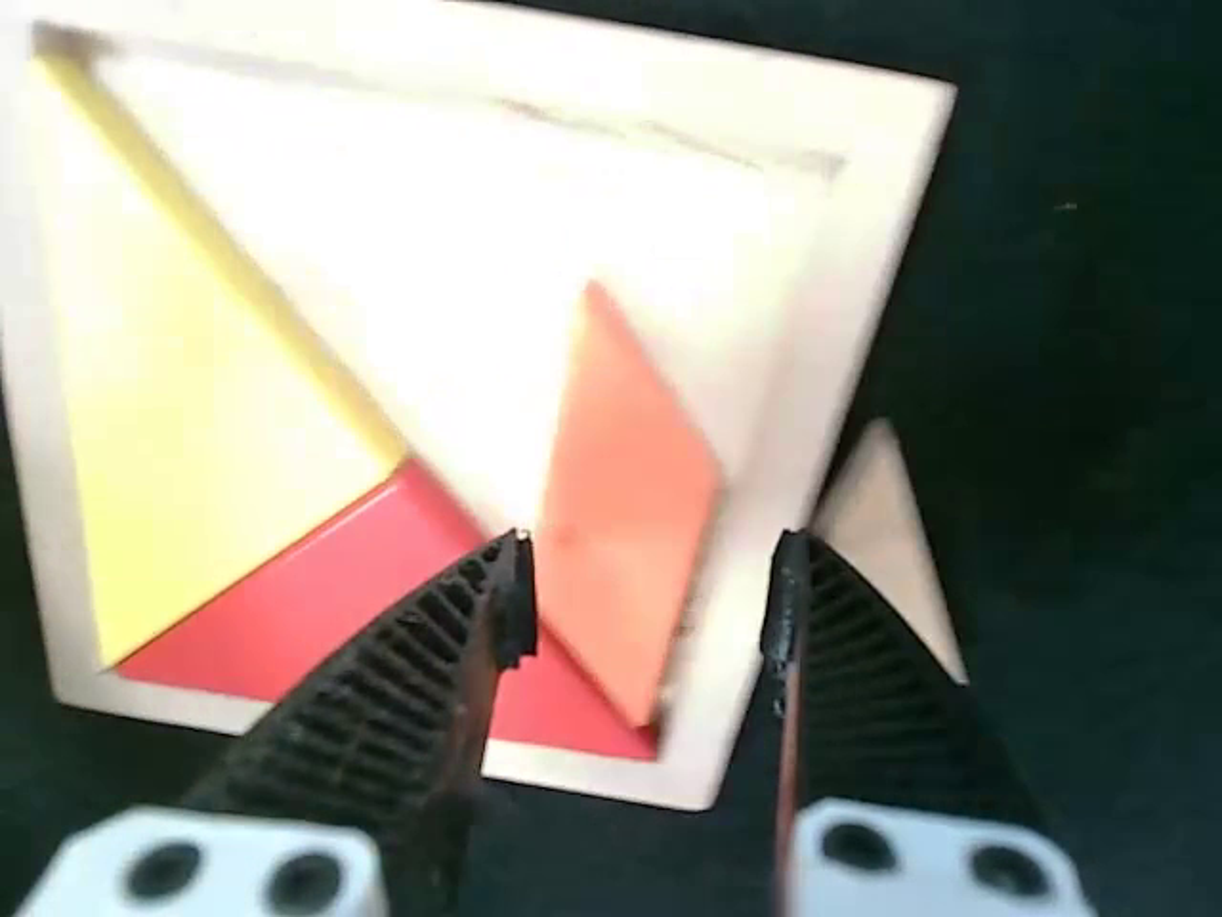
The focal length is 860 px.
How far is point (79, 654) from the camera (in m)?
0.154
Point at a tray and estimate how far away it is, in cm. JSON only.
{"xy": [863, 230], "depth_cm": 11.5}
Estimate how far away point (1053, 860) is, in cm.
7.6
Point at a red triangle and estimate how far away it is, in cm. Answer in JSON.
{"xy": [354, 602], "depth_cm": 14.3}
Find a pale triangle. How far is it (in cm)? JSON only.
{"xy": [898, 526], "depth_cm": 13.6}
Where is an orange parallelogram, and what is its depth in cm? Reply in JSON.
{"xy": [621, 505], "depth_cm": 13.8}
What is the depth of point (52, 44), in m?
0.110
